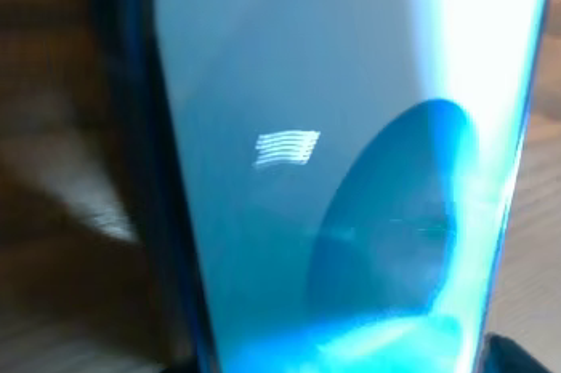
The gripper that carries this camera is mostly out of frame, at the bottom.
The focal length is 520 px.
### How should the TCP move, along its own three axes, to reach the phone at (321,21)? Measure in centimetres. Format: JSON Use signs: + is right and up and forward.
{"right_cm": -0.3, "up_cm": 6.2, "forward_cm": -0.3}

